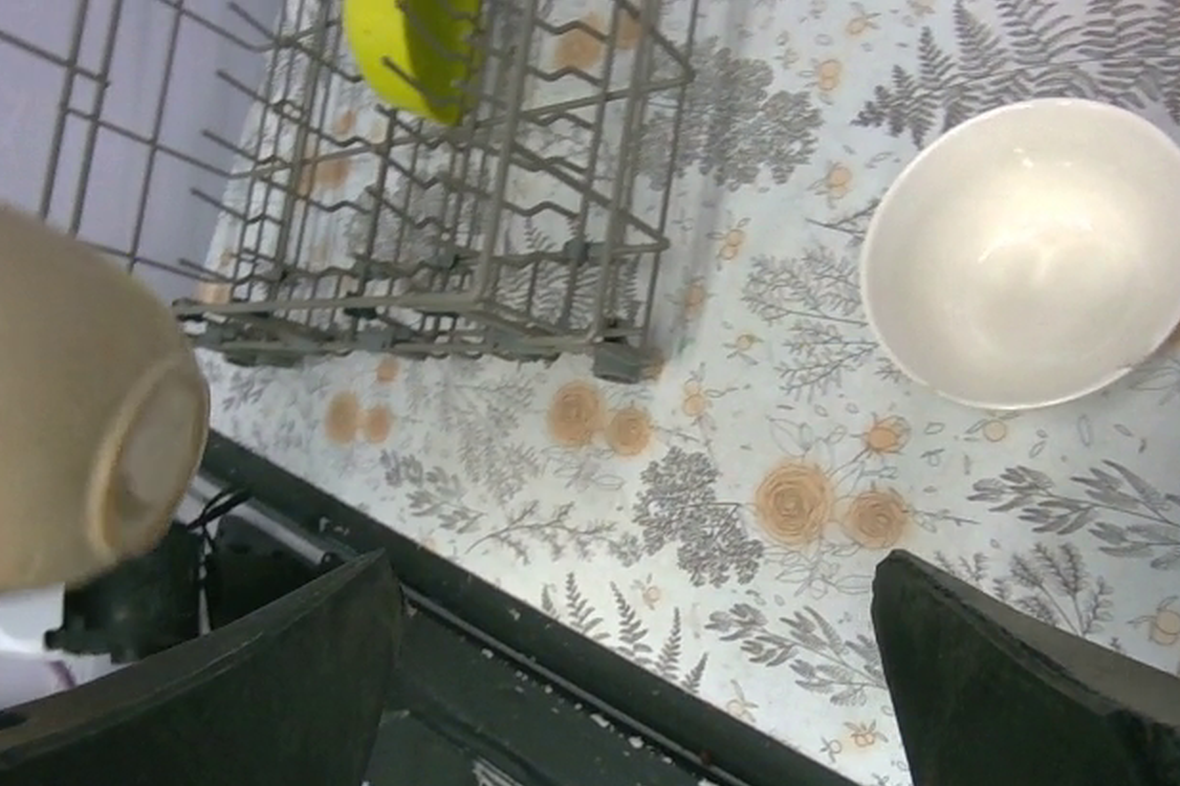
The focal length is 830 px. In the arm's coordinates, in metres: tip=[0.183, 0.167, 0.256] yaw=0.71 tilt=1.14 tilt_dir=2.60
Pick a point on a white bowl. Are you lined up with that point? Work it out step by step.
White bowl: pixel (1039, 234)
Spot straight below the gripper: (968, 586)
Error right in the picture ≈ 0.041 m
Error up in the picture ≈ 0.146 m
Picture right, in the arm's axes = (cos(yaw), sin(yaw)) = (cos(0.71), sin(0.71)) = (0.758, 0.652)
Picture up, in the arm's axes = (-sin(yaw), cos(yaw)) = (-0.652, 0.758)
Move = error right * picture right + error up * picture up = 0.041 * (0.758, 0.652) + 0.146 * (-0.652, 0.758) = (-0.064, 0.137) m
Target = tip + move = (0.183, 0.167) + (-0.064, 0.137) = (0.119, 0.304) m
Distance to move = sqrt((-0.064)^2 + 0.137^2) = 0.151 m
Lined up (within 0.02 m)? 0.151 >= 0.02, so no
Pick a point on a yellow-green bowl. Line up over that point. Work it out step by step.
Yellow-green bowl: pixel (425, 44)
Spot straight below the gripper: (968, 586)
Error right in the picture ≈ -0.248 m
Error up in the picture ≈ 0.302 m
Picture right, in the arm's axes = (cos(yaw), sin(yaw)) = (cos(0.71), sin(0.71)) = (0.758, 0.652)
Picture up, in the arm's axes = (-sin(yaw), cos(yaw)) = (-0.652, 0.758)
Move = error right * picture right + error up * picture up = -0.248 * (0.758, 0.652) + 0.302 * (-0.652, 0.758) = (-0.385, 0.067) m
Target = tip + move = (0.183, 0.167) + (-0.385, 0.067) = (-0.202, 0.234) m
Distance to move = sqrt((-0.385)^2 + 0.067^2) = 0.391 m
Lined up before moving (within 0.02 m)? 0.391 >= 0.02, so no
